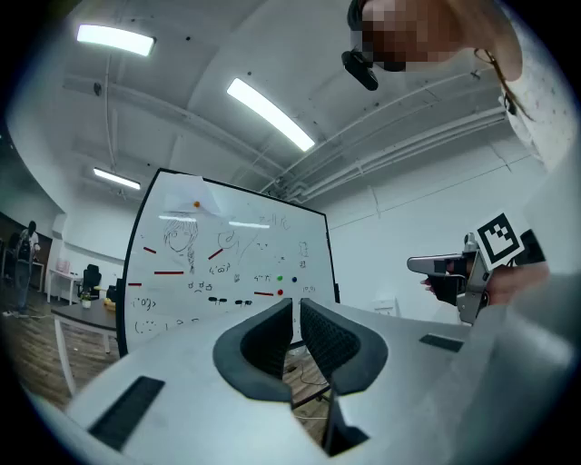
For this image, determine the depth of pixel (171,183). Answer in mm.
547 mm
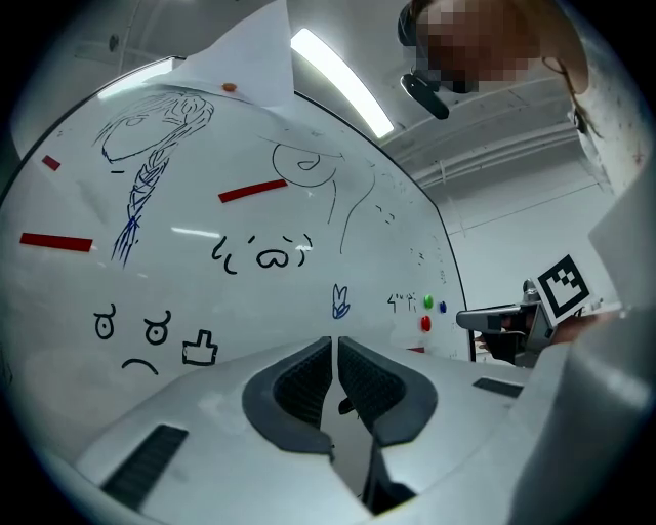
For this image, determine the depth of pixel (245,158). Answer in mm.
148 mm
